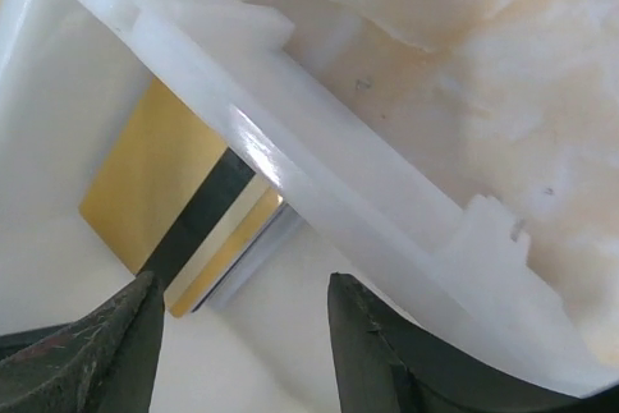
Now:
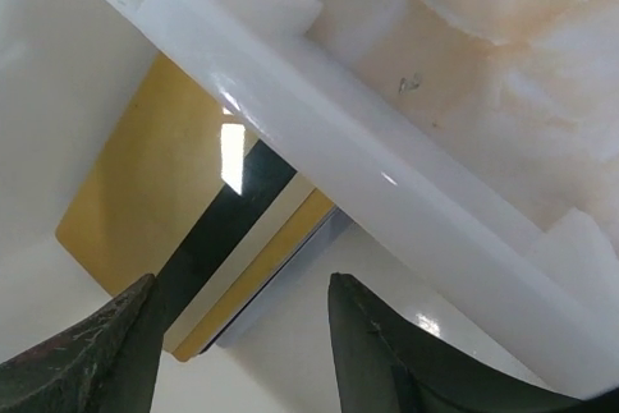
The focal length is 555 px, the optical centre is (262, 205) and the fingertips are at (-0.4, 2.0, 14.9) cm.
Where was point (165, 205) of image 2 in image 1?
[164, 187]
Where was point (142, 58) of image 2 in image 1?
[142, 73]
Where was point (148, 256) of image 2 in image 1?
[150, 222]
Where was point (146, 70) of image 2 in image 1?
[146, 82]
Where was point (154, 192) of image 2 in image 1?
[155, 176]
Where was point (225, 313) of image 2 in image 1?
[212, 278]
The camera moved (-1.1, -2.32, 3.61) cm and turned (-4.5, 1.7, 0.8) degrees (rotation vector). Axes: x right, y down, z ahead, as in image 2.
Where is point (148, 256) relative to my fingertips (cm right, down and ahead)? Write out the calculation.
Same point in image 1: (150, 222)
Lens distortion: small
Without the rotation = (150, 222) rotated by (4.5, -1.7, -0.8) degrees = (133, 180)
Parallax in y = 180 − 256 = -76 px
Pixels from centre = 180 − 205 = -25 px
Depth = (focal length × move down − pixels from centre × move ahead) / parallax = (555 × (-2.32) − (-25) × 3.61) / (-76) = (-1287.6 − (-90.25)) / (-76) = -1197.35 / (-76) = 15.8 cm
Right of the camera = (x − centre x) × depth / focal length = (148 − 262) × 15.8 / 555 = -3.2 cm
Down from the camera = (y − centre y) × depth / focal length = (256 − 205) × 15.8 / 555 = 1.5 cm
Offset = (right, down, depth) − fingertips = (-3.2, 1.5, 15.8) − (-0.4, 2.0, 14.9) = (-2.8, -0.5, 0.9) cm
Is that point where the fingertips would close? maybe
